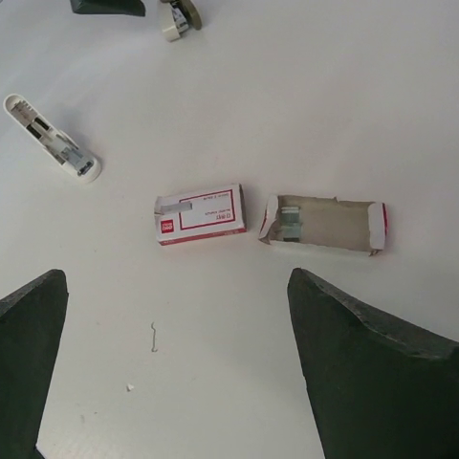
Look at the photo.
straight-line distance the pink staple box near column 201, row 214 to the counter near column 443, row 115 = 19.2 centimeters.
